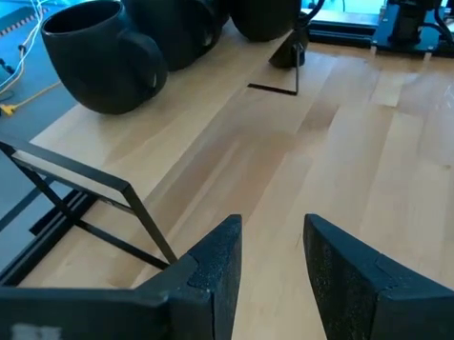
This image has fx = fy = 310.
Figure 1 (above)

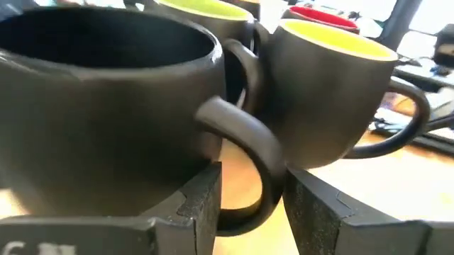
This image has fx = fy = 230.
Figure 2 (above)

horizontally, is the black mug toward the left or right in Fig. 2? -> Right
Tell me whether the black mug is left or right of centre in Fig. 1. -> Left
